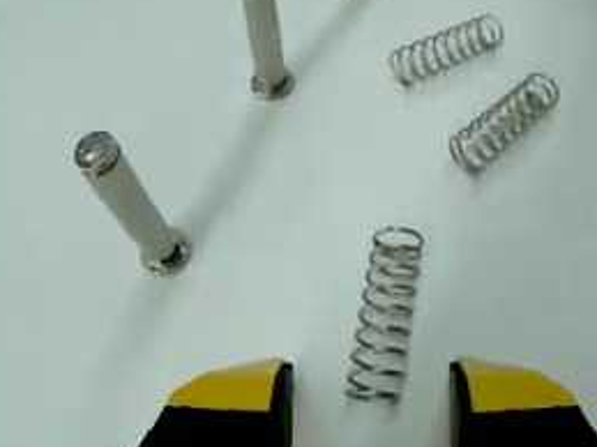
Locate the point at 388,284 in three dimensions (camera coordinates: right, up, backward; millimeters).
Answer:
(27, -19, -148)

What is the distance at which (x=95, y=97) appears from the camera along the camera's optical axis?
197mm

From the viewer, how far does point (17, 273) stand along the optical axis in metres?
0.16

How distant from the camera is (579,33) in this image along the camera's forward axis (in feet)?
0.64

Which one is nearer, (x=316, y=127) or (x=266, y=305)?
(x=266, y=305)

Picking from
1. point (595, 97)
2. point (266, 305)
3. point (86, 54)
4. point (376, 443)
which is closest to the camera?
point (376, 443)

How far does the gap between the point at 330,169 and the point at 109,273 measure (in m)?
0.09

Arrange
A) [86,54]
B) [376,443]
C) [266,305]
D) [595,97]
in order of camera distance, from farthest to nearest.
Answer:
[86,54]
[595,97]
[266,305]
[376,443]

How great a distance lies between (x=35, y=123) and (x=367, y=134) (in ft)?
0.48

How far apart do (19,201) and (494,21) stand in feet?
0.72

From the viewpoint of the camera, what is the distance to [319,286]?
0.492 feet

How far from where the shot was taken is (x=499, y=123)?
16.7cm

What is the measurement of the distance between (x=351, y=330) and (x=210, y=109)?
10.2 centimetres

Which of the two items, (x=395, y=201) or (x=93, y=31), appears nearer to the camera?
(x=395, y=201)

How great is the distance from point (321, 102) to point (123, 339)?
11.3 cm

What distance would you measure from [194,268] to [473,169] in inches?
4.01

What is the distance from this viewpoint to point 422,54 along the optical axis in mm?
183

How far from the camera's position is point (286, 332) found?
144 mm

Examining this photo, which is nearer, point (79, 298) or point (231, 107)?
point (79, 298)

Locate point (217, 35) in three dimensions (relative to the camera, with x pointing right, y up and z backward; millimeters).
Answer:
(-38, 84, -209)

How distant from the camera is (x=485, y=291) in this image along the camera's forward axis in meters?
0.14

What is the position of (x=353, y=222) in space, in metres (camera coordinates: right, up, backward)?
(0.018, 0.000, -0.159)

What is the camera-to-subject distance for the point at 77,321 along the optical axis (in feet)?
0.49
